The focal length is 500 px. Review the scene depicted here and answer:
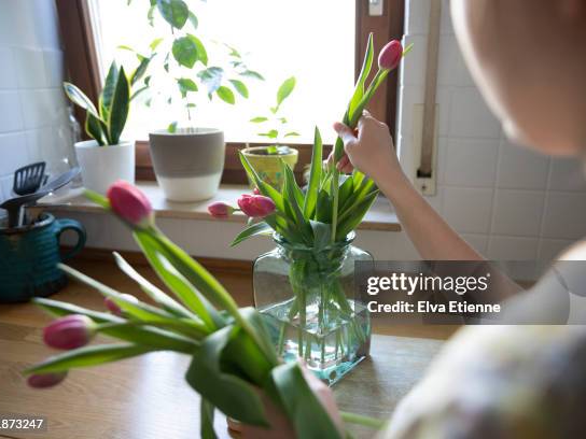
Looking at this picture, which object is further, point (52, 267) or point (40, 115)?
point (40, 115)

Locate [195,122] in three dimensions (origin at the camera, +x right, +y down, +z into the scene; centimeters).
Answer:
(-23, -23, 120)

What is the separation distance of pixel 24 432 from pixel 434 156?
0.77 m

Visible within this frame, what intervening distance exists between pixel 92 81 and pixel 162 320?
1098 millimetres

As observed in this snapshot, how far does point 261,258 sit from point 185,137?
0.49 metres

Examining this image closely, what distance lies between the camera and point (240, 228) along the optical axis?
3.55 ft

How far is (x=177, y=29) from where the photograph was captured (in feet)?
3.45

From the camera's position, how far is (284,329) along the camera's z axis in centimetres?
53

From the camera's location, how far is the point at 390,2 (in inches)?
38.6

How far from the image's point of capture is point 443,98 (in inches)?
35.7

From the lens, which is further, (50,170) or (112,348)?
(50,170)

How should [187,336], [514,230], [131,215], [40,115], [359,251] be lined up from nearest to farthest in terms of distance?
[131,215], [187,336], [359,251], [514,230], [40,115]

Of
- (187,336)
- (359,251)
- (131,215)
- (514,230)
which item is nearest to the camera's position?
(131,215)

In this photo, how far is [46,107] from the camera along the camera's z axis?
1179mm

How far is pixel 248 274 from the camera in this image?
1068mm

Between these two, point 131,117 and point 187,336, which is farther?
point 131,117

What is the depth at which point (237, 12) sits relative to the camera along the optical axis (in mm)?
1098

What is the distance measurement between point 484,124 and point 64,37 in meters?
0.99

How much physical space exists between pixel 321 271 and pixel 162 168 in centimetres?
63

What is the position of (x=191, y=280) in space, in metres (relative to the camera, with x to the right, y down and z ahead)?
(-0.06, 0.04, 0.32)

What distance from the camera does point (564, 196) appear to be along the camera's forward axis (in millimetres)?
899

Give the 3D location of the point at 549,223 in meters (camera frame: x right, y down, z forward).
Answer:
(0.47, 0.01, 0.92)

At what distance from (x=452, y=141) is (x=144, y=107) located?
70cm
